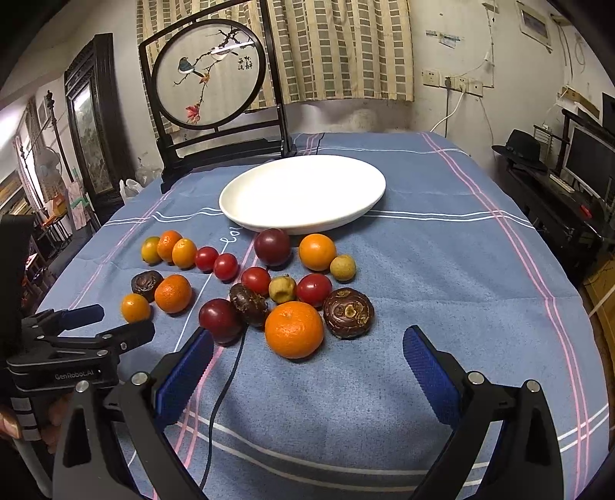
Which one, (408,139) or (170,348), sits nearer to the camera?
(170,348)

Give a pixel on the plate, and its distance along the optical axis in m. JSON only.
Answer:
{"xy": [304, 227], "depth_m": 0.258}

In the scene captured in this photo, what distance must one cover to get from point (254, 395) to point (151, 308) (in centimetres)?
17.0

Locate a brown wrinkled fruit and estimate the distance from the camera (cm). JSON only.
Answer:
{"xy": [348, 312], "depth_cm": 18.4}

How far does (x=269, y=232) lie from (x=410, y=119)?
111.5 cm

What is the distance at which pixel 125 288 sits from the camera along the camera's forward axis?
26.3cm

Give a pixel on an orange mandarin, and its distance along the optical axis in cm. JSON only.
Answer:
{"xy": [294, 329], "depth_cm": 16.2}

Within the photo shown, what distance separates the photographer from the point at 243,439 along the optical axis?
5.07 inches

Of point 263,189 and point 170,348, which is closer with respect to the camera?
point 170,348

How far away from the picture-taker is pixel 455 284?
0.206 meters

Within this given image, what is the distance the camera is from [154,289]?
0.241 meters

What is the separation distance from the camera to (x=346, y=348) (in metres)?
0.181

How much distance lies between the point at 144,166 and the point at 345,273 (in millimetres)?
1804

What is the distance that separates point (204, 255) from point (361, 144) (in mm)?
509

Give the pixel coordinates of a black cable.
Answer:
[230, 379]

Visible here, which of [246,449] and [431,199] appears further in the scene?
[431,199]

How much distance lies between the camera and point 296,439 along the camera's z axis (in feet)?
0.422

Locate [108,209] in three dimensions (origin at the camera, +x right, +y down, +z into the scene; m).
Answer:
(-1.562, -0.405, 1.319)

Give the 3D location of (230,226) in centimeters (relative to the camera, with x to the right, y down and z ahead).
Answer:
(-11.8, -5.2, 33.7)

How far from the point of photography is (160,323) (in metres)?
0.216

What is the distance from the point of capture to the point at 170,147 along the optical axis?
51.8cm
